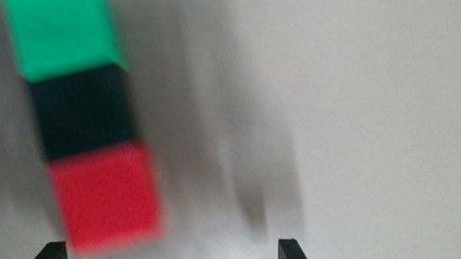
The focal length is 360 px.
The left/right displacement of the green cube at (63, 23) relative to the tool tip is 3.8 cm left.
